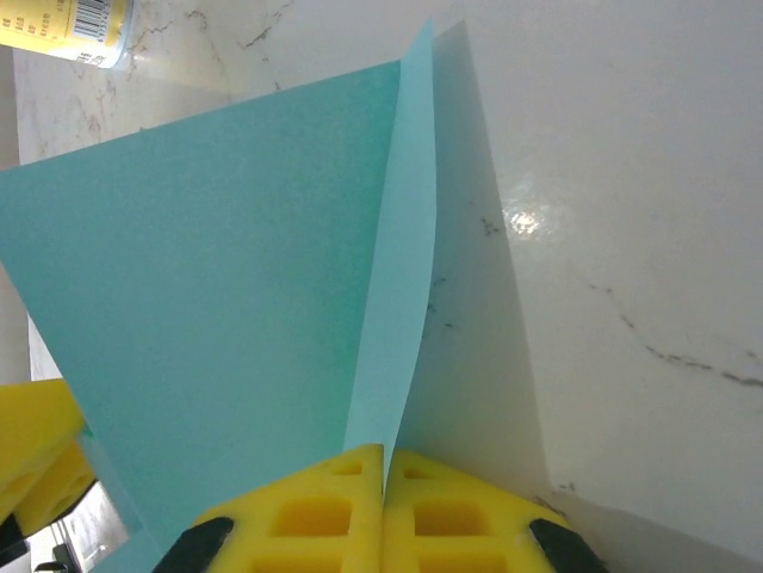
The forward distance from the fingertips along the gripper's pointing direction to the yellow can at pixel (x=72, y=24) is 14.1 cm.
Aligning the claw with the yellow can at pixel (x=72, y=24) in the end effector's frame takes 12.5 cm left and 9.1 cm up.
